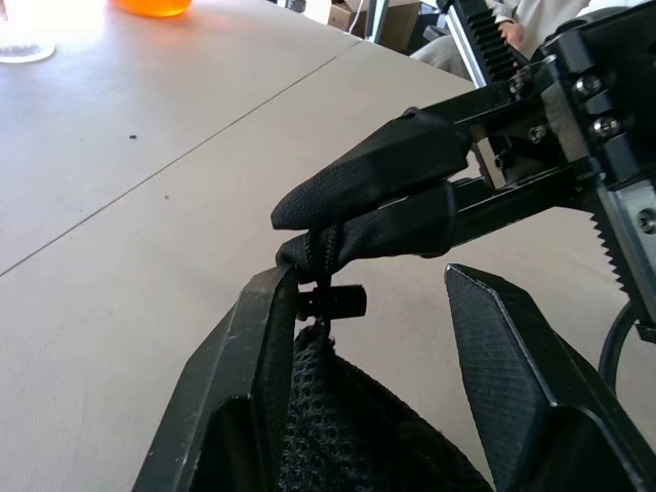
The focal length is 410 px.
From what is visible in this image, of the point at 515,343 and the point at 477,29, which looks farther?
the point at 477,29

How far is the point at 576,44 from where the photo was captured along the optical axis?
101 mm

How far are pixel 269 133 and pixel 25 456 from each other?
0.849 feet

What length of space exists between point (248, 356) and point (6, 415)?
144mm

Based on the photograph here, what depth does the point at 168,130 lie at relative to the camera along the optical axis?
0.303 m

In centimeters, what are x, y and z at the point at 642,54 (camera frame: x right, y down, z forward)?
(7.7, -4.8, 9.9)

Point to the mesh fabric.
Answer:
(329, 419)

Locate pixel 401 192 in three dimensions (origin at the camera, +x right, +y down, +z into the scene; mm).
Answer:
(19, -14, 105)

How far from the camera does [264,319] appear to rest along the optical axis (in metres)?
0.073

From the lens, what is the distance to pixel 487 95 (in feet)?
0.385

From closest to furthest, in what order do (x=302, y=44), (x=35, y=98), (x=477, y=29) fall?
(x=477, y=29) < (x=35, y=98) < (x=302, y=44)

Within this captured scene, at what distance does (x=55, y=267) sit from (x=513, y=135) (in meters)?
0.212

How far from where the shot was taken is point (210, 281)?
0.705 feet

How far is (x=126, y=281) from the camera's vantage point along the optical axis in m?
0.203

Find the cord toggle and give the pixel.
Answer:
(331, 300)

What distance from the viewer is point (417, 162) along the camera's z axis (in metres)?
0.105

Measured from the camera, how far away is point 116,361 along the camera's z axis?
173mm

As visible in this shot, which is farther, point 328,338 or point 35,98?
point 35,98

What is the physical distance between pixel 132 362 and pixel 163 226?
0.289ft
